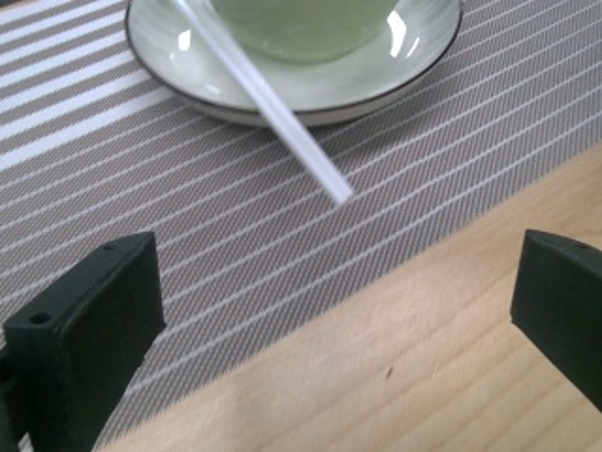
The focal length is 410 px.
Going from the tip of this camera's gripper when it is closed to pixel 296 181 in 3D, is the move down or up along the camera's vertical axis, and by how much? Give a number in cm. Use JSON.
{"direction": "up", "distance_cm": 2.8}

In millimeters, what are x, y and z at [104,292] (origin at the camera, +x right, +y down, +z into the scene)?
(-35, 12, 71)

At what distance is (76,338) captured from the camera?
0.063 metres

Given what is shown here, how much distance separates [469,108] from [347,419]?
0.166 meters

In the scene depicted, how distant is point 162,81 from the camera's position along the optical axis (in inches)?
7.35

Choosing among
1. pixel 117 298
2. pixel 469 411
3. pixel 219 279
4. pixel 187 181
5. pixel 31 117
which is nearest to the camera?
pixel 117 298

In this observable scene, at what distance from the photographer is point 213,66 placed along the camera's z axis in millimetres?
230

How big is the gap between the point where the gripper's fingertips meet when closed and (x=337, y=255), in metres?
0.063

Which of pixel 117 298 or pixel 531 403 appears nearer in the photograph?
pixel 117 298

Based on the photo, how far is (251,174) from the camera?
0.199 meters

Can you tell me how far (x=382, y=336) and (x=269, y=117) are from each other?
102 millimetres

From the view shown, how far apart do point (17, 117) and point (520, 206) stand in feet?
0.879

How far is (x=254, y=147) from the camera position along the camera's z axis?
8.17 inches

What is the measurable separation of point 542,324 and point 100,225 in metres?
0.177

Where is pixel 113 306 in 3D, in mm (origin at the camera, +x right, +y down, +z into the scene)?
(-35, 15, 74)

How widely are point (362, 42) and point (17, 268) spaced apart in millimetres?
200

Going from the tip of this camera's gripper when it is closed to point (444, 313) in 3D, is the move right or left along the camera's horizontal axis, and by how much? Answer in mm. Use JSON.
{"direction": "right", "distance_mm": 48}

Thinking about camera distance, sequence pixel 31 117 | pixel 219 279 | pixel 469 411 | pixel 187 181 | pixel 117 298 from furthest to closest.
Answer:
pixel 31 117
pixel 187 181
pixel 219 279
pixel 469 411
pixel 117 298

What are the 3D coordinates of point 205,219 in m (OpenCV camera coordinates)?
(-0.044, -0.003, 0.187)

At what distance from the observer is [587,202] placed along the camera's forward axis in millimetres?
185

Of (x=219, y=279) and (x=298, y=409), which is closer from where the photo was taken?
(x=298, y=409)

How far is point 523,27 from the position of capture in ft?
0.817

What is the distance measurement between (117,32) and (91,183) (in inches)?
4.86

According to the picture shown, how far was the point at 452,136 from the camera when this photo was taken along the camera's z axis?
0.678 feet

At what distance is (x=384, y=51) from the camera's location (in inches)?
9.01

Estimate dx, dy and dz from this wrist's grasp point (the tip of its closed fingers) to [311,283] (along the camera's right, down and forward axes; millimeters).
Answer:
(-4, 17, 57)

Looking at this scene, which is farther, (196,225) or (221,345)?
(196,225)
